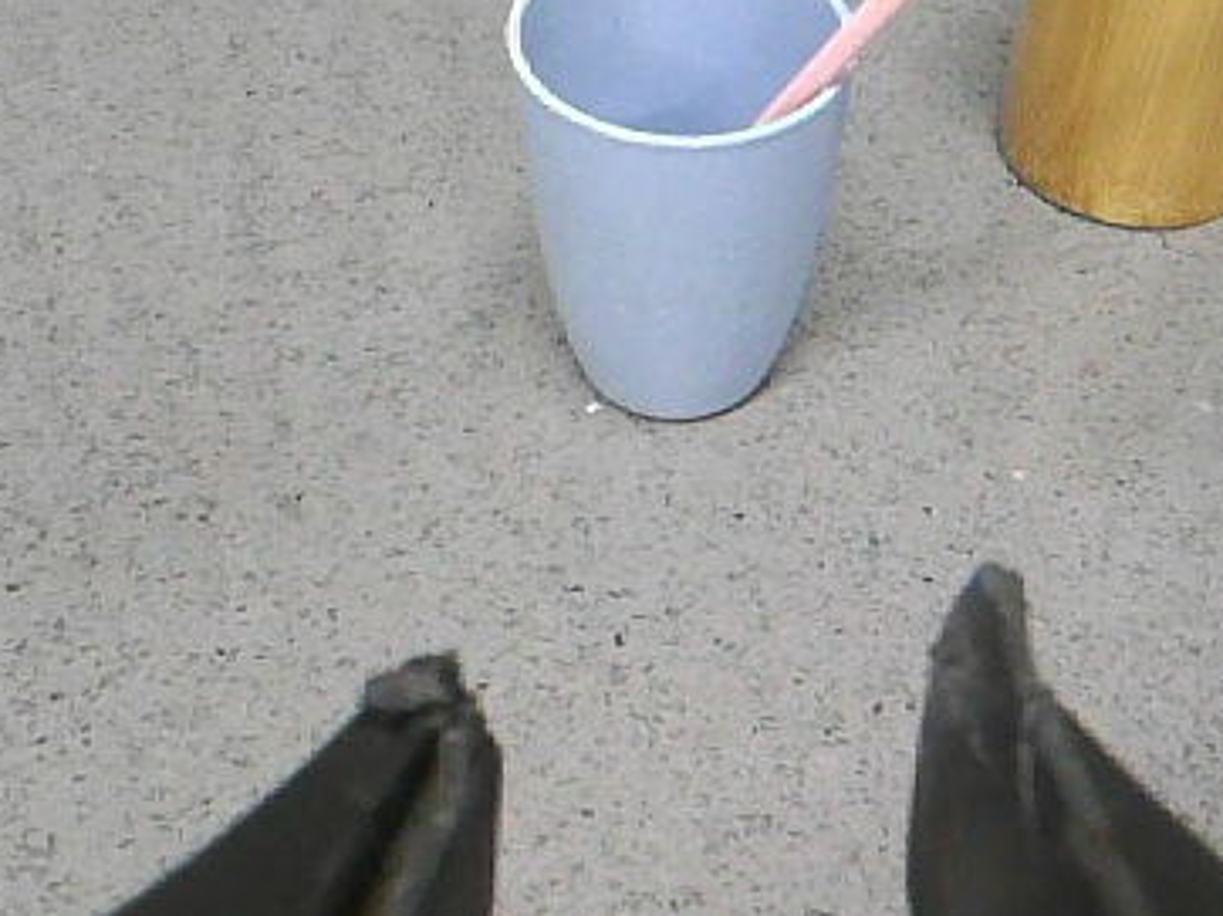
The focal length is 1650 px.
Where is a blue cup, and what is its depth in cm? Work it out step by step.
Position in the image: (684, 214)
Endpoints: (532, 175), (832, 175)
Apparent size = 832 - 532 = 300 px
Actual size ≈ 6.8 cm
Depth = focal length * actual size / apparent size = 1650 * 6.8 / 300 = 37.4 cm
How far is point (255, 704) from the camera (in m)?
0.375
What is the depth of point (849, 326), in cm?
46.1
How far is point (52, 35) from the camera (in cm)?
53.4
